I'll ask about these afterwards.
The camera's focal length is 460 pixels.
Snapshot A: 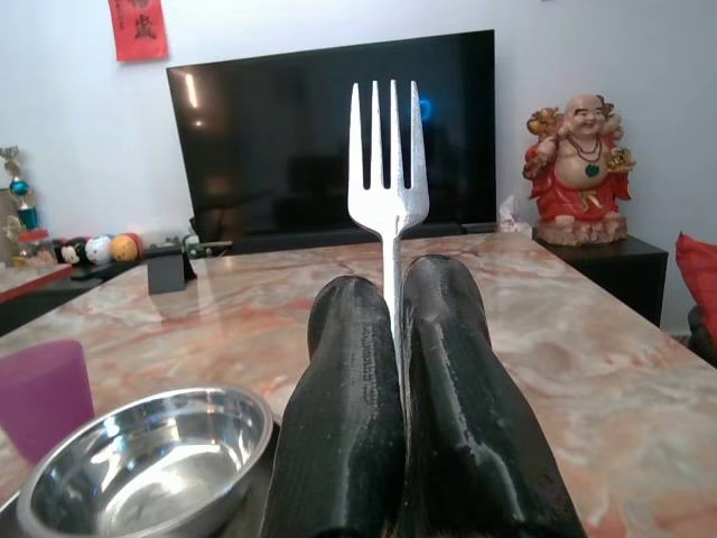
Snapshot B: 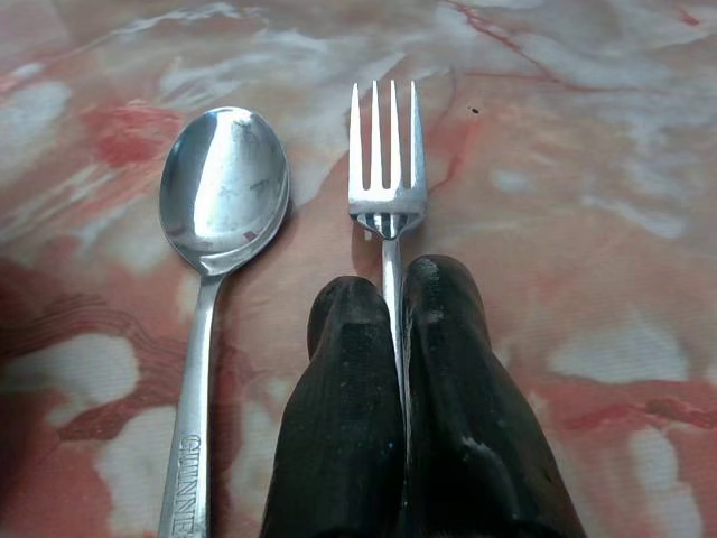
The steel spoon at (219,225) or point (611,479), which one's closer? point (611,479)
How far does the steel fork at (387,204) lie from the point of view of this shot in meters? about 0.13 m
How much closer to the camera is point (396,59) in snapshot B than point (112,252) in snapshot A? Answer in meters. 1.57 m
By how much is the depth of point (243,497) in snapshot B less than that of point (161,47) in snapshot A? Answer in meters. 1.53 m
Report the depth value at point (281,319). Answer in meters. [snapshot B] about 0.12 m
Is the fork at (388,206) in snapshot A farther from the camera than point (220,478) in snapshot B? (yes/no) yes
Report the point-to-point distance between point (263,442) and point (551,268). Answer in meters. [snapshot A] about 0.57 m
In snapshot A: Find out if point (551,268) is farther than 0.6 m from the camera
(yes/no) yes
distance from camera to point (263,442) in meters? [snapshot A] about 0.28 m
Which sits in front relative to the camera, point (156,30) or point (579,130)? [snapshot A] point (579,130)
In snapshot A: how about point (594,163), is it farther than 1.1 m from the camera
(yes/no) yes
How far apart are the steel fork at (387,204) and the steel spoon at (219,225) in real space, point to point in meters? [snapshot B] about 0.05 m
